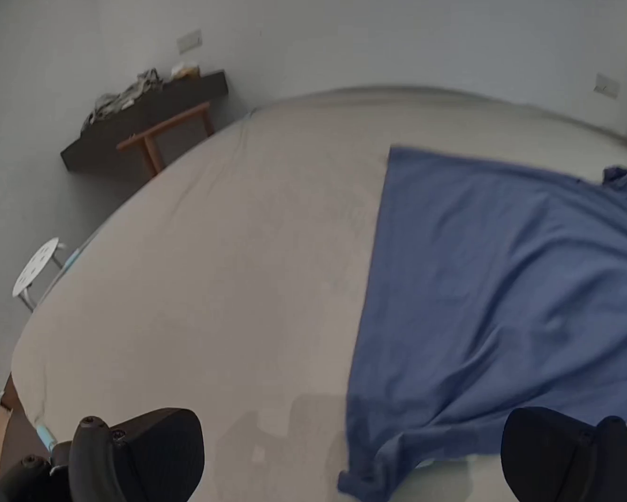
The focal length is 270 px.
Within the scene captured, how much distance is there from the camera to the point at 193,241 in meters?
0.362

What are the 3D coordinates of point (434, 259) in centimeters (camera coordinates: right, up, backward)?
(12.1, -0.7, -25.1)

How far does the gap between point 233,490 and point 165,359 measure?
138mm

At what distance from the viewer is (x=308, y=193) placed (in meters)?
0.396

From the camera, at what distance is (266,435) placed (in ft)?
0.515

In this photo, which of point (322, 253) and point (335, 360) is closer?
point (335, 360)

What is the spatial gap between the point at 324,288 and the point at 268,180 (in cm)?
27.7

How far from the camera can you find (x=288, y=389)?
0.182m

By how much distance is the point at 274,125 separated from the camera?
79.5 cm

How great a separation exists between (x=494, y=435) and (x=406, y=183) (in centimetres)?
34.6

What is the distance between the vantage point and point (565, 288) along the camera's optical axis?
0.605 ft

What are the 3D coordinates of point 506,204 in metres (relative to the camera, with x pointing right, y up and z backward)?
(0.266, 0.073, -0.306)

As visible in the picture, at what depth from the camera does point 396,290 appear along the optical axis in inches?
9.09

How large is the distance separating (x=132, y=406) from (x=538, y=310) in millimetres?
384

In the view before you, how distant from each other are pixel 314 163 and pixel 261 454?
1.476 feet

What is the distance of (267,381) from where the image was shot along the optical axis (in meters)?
0.189

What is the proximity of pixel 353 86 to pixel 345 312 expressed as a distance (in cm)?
126.3

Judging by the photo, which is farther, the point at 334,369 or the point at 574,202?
the point at 574,202

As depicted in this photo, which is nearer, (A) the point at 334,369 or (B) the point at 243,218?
(A) the point at 334,369

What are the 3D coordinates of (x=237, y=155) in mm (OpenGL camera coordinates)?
(-187, 230, -613)

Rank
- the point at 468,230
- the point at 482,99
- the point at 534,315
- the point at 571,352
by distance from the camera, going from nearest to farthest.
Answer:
the point at 571,352 → the point at 534,315 → the point at 468,230 → the point at 482,99

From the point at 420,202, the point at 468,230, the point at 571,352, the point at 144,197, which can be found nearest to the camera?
the point at 571,352

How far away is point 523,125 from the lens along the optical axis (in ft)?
2.021
